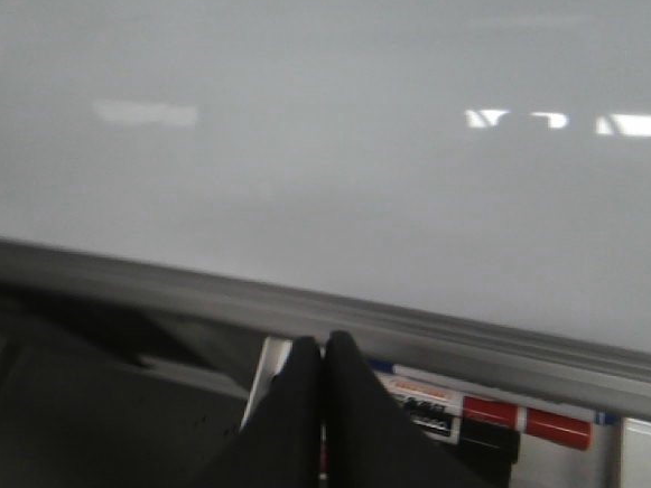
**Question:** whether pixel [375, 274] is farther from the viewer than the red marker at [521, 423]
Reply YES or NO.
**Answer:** NO.

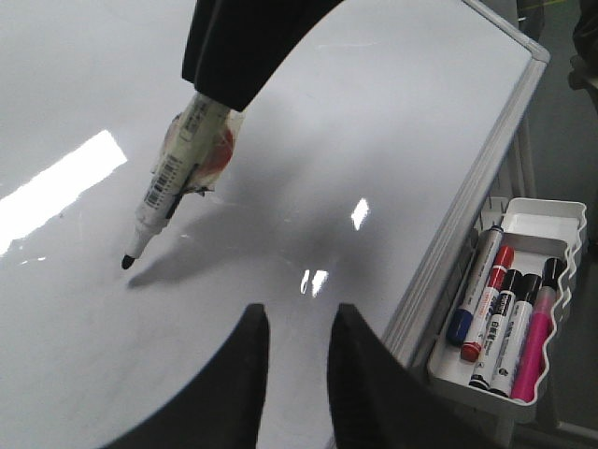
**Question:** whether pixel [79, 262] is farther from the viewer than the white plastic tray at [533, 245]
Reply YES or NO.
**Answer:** NO.

